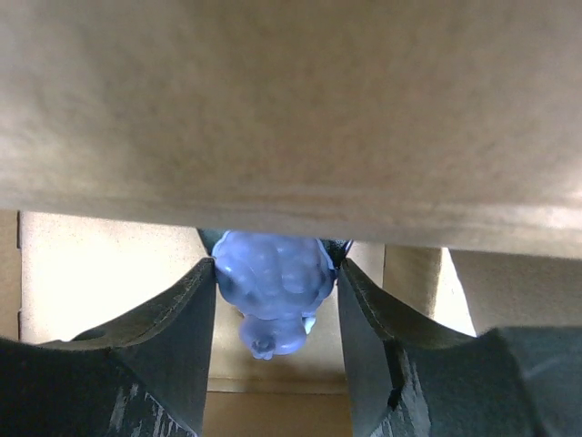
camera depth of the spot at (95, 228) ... 16.8 centimetres
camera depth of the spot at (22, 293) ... 16.9 centimetres
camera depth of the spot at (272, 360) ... 18.0 centimetres
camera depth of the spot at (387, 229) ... 7.1 centimetres
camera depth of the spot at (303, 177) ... 6.7 centimetres
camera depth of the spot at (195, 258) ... 17.2 centimetres
